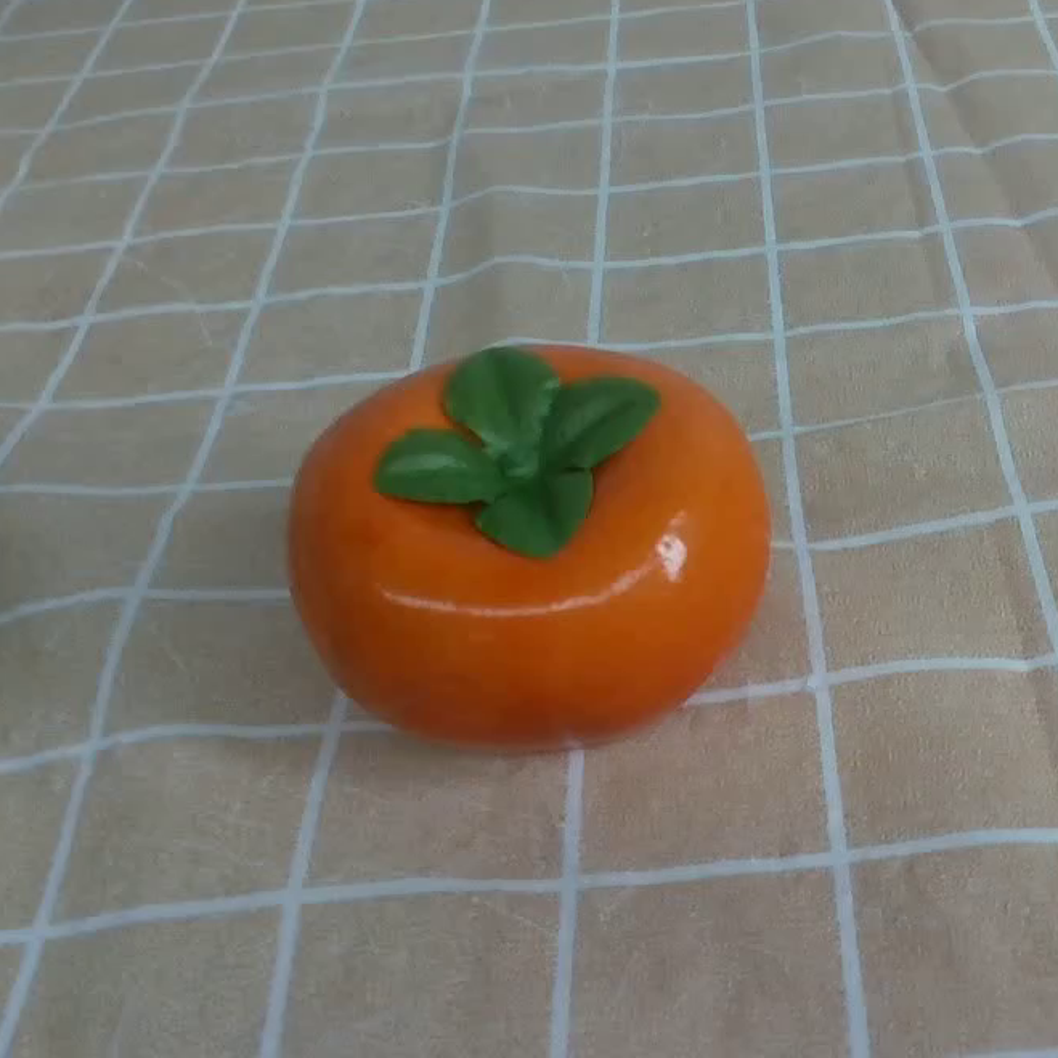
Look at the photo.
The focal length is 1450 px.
In the real world, how wide is the orange persimmon? Measure in mm. Approx. 86mm.
Camera distance of the orange persimmon? Measure in mm. Approx. 242mm.
